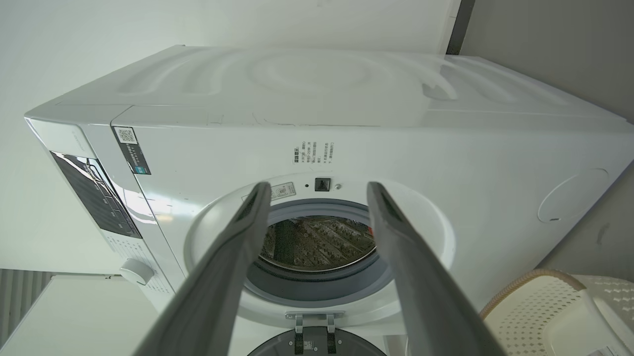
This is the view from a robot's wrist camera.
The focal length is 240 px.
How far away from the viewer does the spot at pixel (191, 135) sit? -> 27.8 cm
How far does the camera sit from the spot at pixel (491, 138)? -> 29.8 cm
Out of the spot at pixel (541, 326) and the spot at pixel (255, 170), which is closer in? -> the spot at pixel (255, 170)
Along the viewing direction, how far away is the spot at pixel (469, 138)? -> 29.7 cm
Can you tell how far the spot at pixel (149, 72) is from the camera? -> 41.8 cm
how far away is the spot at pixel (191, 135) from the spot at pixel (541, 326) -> 73.3 cm
